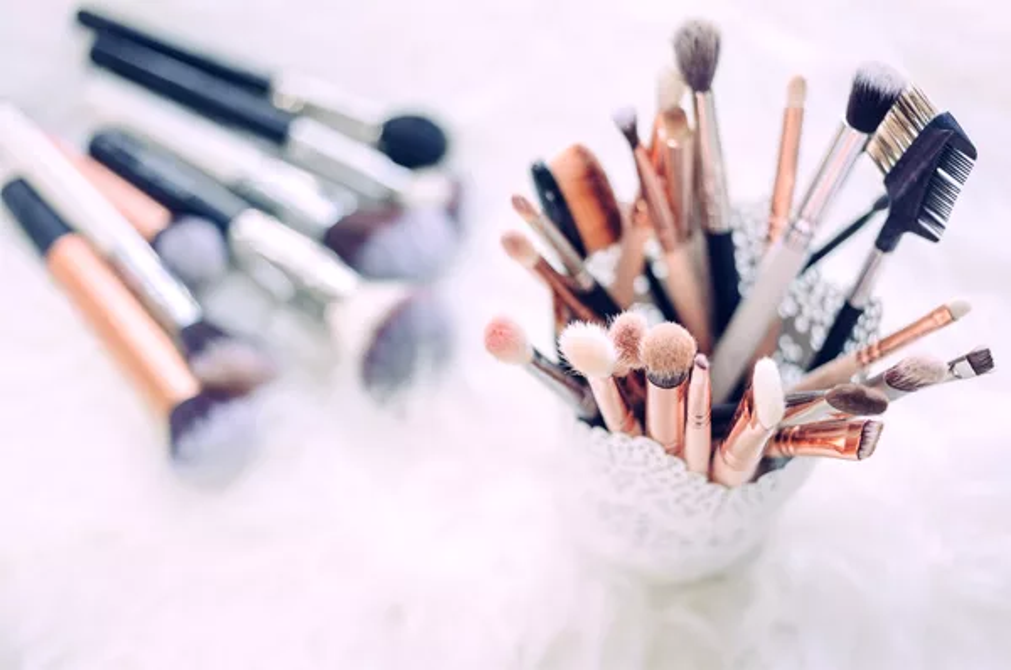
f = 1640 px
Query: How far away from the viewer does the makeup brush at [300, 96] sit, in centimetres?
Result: about 76.2 centimetres
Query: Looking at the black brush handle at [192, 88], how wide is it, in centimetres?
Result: about 1.7 centimetres
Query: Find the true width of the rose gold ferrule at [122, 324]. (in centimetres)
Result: about 2.1 centimetres
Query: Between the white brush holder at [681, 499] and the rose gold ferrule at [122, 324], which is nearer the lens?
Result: the white brush holder
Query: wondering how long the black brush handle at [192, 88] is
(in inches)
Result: about 3.9 inches
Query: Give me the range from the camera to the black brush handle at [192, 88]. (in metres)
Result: about 0.767 metres
